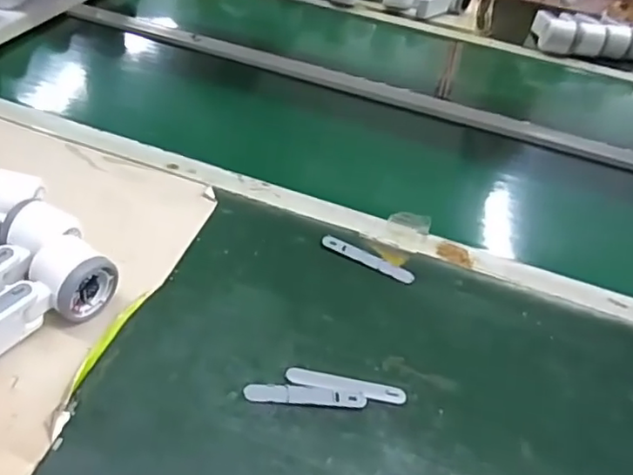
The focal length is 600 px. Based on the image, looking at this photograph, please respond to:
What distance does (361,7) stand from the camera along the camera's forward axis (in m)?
1.239

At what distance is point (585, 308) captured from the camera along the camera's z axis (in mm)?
636

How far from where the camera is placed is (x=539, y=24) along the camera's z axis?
1.250 metres

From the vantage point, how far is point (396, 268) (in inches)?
24.41

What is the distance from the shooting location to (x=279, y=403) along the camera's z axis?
0.471m

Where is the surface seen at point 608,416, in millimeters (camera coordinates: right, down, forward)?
(232, 146, 538)

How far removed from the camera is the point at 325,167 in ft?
3.535

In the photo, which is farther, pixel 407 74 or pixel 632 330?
pixel 407 74

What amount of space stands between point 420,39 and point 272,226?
81.6 cm

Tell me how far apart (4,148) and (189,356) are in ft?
1.172

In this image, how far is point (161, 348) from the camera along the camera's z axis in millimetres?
478

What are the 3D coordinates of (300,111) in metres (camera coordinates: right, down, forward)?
(-0.032, -0.216, 1.043)

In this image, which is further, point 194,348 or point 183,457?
point 194,348

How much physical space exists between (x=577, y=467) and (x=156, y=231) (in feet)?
1.328

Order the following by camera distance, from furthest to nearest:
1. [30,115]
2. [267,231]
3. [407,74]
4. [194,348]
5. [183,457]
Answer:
[407,74] → [30,115] → [267,231] → [194,348] → [183,457]

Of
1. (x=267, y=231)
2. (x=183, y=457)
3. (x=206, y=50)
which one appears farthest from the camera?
(x=206, y=50)

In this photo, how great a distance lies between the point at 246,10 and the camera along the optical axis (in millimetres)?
1299

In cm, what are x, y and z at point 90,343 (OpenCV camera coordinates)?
(-18.4, 8.7, 46.3)

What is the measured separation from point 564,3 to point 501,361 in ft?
3.416

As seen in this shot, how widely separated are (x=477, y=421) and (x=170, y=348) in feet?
0.825

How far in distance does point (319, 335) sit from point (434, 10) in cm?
93.5

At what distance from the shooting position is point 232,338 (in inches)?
19.81

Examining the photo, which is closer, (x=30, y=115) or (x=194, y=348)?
(x=194, y=348)
